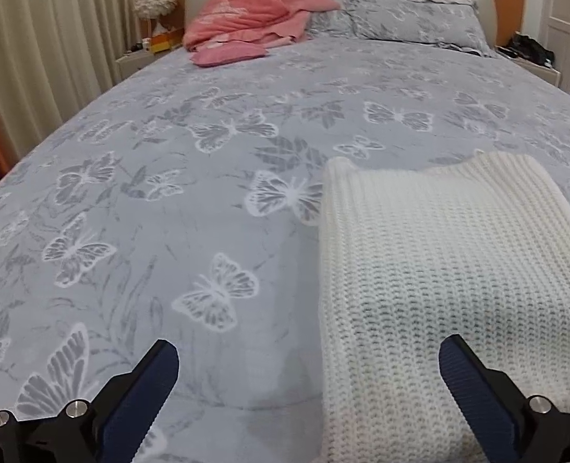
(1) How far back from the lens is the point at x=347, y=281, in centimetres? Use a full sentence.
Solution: From the lens, the point at x=347, y=281 is about 19 centimetres away.
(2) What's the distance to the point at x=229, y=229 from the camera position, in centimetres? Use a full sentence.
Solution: Seen from the camera, the point at x=229, y=229 lies at a depth of 32 centimetres.
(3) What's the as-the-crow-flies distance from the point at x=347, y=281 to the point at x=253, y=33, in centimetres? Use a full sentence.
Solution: The estimated distance from the point at x=253, y=33 to the point at x=347, y=281 is 130 centimetres.
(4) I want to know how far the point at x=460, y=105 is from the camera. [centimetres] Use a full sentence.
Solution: The point at x=460, y=105 appears at a camera distance of 58 centimetres.
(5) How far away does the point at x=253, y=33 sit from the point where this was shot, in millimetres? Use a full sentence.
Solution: The camera is separated from the point at x=253, y=33 by 1151 millimetres.
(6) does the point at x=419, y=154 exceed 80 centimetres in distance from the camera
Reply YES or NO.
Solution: NO
